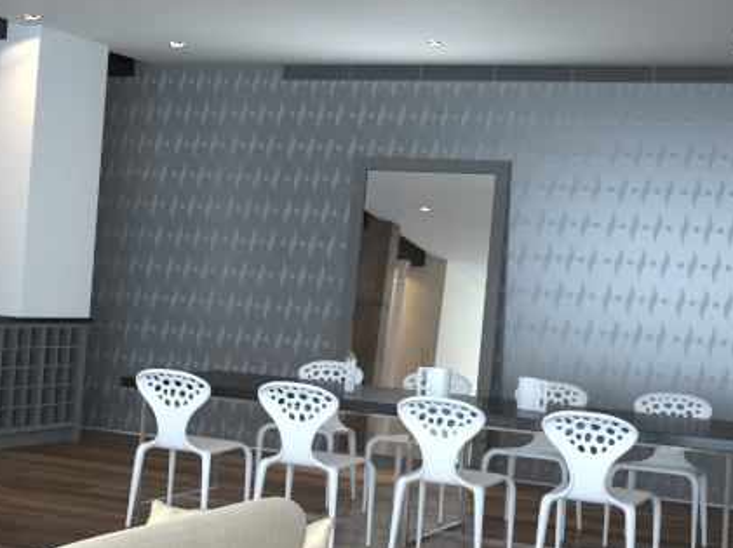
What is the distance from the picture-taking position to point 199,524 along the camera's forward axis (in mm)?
2472

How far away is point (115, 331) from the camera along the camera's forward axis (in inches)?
490

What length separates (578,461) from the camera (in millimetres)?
7129

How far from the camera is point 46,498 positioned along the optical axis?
868cm

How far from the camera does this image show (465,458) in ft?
29.3

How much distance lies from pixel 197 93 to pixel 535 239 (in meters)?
3.00

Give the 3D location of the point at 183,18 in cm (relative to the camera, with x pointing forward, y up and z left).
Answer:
(1003, 168, 120)

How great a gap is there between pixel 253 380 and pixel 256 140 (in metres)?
3.47

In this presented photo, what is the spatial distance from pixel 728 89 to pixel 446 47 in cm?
194

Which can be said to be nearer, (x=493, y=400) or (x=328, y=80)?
(x=493, y=400)

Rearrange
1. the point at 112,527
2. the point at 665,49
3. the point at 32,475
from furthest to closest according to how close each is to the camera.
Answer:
1. the point at 665,49
2. the point at 32,475
3. the point at 112,527

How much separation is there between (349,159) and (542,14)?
2870 mm

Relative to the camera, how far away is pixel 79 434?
11565 millimetres

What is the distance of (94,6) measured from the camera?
9745mm

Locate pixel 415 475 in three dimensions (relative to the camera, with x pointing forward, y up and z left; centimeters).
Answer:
(740, -95, -23)

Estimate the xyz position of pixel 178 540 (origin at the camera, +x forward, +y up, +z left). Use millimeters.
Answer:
(2374, -409, 289)

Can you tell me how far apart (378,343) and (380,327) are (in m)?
0.12

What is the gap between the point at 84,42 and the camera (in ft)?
36.7

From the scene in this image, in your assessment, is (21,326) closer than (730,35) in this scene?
No

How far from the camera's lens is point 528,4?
8897 millimetres

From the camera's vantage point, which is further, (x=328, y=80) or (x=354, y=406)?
(x=328, y=80)

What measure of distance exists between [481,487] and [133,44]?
17.6 ft

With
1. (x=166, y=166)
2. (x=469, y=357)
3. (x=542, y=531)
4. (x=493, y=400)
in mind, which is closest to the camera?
(x=542, y=531)
